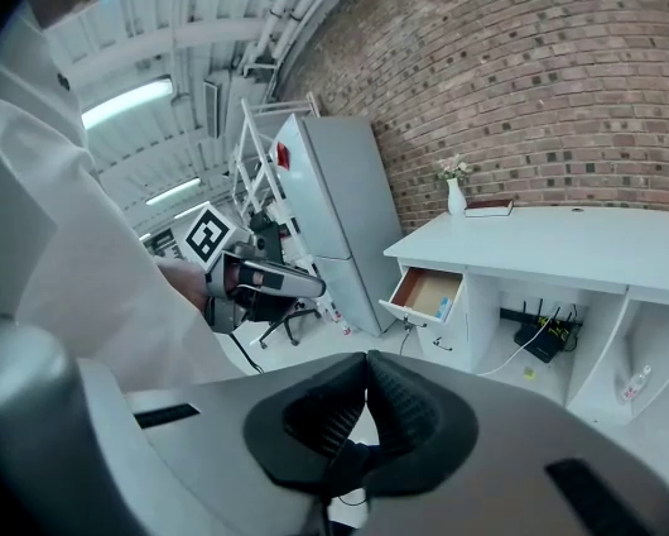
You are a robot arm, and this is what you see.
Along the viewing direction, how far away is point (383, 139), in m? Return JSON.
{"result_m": 1.26}
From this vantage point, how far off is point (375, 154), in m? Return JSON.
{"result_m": 1.26}
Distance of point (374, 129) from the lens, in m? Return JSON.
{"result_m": 1.26}
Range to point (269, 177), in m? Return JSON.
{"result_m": 1.46}
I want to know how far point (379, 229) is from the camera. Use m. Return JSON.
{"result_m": 1.37}
